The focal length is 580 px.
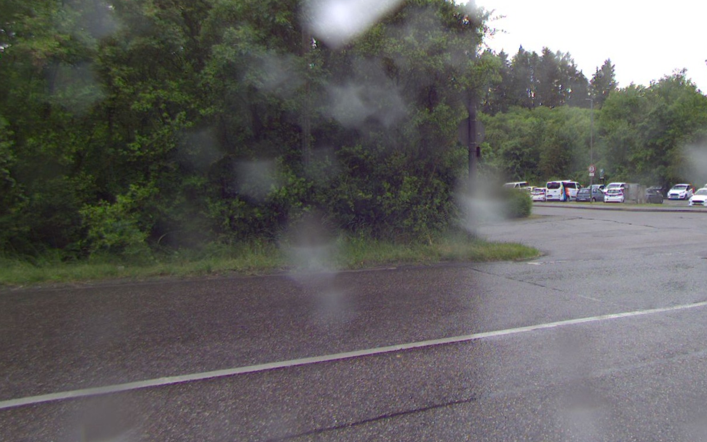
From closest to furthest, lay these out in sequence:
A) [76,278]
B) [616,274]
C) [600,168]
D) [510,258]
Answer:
[76,278] → [616,274] → [510,258] → [600,168]

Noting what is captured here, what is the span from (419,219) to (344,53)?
3.72m

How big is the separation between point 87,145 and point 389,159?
5269 mm

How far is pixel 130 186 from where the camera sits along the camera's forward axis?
33.1ft

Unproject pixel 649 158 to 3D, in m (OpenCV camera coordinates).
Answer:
(33.02, -6.65, 60.96)

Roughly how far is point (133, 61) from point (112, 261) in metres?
3.29

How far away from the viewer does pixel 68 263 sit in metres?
9.04

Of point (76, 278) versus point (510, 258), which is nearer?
point (76, 278)

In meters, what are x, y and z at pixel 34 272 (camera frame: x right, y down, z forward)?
(-4.05, 0.61, 8.08)

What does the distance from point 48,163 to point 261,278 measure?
12.5 feet

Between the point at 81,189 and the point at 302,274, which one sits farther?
the point at 81,189

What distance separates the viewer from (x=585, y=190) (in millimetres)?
49229

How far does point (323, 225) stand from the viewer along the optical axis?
11.0 m

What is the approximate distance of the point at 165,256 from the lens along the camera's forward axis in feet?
32.3

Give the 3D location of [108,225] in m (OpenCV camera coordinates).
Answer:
(-3.72, 0.05, 9.48)

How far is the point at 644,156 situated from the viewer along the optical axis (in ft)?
208

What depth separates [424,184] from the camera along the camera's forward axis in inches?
454

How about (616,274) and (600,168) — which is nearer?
(616,274)

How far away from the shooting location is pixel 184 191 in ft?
37.9

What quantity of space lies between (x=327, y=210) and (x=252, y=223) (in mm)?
2031

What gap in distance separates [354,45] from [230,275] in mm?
4447

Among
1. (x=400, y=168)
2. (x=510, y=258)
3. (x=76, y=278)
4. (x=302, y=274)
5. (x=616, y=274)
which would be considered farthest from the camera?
(x=400, y=168)

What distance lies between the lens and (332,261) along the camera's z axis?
31.4 feet
